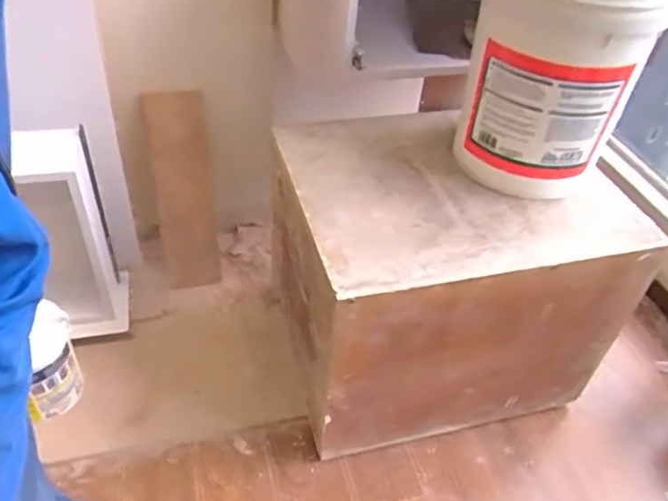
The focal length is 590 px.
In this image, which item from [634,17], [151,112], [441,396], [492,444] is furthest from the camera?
[151,112]

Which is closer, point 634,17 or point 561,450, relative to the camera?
point 634,17

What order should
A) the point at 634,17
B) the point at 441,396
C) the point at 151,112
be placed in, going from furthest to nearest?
1. the point at 151,112
2. the point at 441,396
3. the point at 634,17

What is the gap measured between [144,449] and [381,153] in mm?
779

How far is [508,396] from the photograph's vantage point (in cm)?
124.7

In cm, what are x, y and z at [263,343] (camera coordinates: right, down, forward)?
(-16.6, 21.8, 137.0)

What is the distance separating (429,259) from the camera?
0.964 metres

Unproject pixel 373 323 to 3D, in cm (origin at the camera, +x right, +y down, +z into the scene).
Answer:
(6.3, 11.9, 94.7)

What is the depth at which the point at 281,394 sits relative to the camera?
1.260m

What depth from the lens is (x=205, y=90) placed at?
1367mm

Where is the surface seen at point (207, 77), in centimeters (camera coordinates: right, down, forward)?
(-29.1, -39.7, 135.4)

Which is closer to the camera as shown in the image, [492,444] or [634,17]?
[634,17]

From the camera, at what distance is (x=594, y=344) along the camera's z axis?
1.205 m

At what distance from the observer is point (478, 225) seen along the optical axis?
1.045 meters

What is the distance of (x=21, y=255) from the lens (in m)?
0.325

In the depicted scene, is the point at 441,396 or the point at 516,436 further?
the point at 516,436

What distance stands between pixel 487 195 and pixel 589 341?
1.245ft

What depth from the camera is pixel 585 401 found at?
1376 mm

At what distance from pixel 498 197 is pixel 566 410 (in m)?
0.579

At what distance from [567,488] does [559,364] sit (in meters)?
0.261

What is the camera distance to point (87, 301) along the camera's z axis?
1325 mm

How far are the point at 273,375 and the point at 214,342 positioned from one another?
19.8 cm

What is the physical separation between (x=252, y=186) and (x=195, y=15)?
16.50 inches
